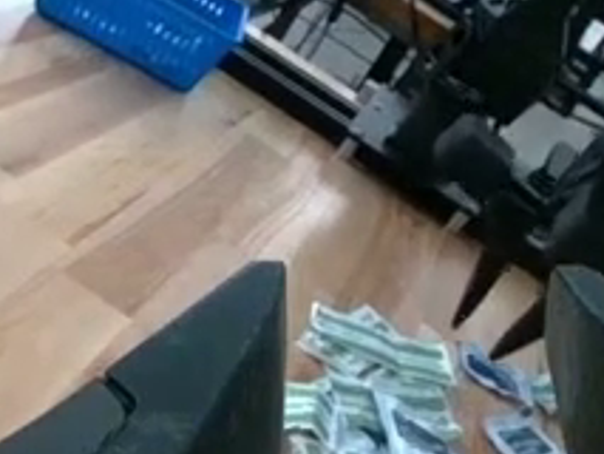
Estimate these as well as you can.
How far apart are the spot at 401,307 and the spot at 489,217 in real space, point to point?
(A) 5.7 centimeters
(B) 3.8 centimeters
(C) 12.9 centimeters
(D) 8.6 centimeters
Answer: D
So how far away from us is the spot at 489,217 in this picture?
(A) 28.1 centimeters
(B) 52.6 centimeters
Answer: B
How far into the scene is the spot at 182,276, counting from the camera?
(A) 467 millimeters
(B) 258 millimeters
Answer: A
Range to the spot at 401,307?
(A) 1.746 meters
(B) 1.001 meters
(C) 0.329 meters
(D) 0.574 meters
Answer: D
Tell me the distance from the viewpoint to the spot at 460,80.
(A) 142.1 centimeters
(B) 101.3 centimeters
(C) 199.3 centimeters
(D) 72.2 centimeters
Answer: D
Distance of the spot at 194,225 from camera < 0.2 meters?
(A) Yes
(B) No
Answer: B
